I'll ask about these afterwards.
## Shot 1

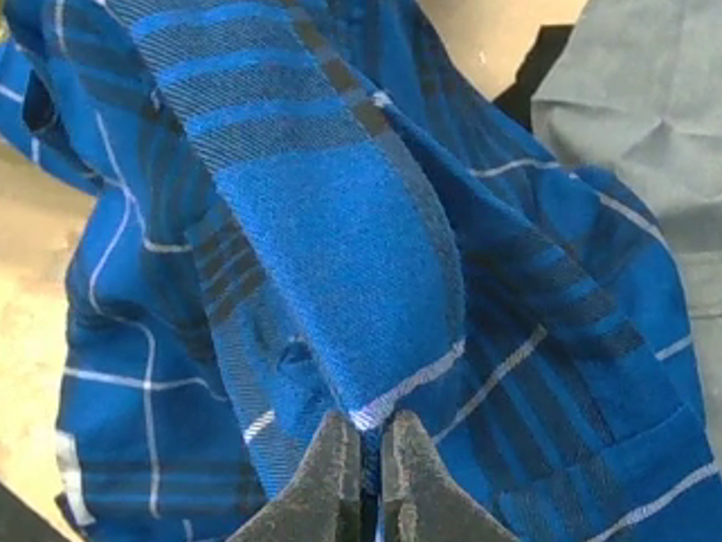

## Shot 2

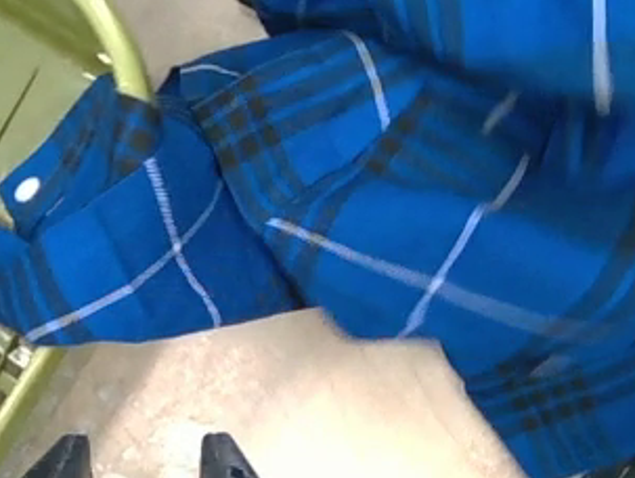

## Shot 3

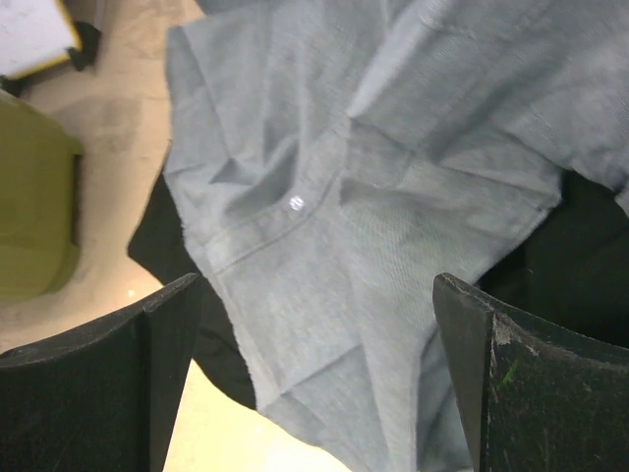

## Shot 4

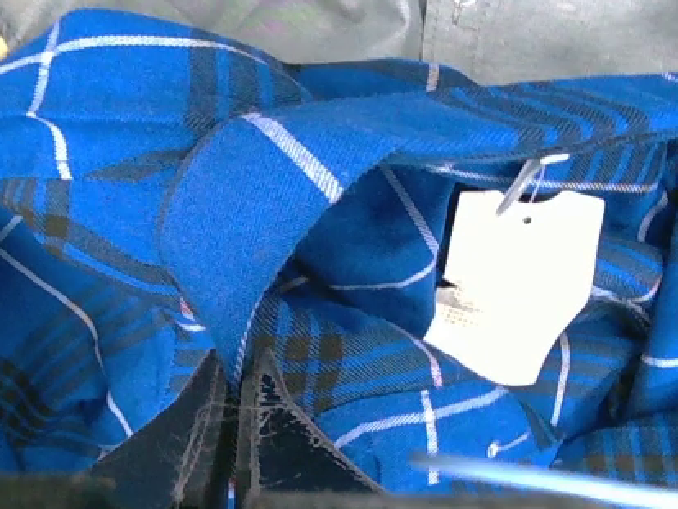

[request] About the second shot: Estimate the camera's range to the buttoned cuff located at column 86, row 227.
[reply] 241 millimeters
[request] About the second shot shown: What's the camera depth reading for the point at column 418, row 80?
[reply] 307 millimeters
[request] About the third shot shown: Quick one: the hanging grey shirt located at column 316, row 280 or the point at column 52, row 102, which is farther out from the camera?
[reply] the point at column 52, row 102
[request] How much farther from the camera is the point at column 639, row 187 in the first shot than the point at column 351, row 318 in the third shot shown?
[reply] 106 millimeters
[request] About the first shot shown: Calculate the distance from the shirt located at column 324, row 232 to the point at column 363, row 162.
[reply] 17 millimeters
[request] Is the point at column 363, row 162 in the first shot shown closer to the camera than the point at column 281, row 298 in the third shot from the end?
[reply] yes
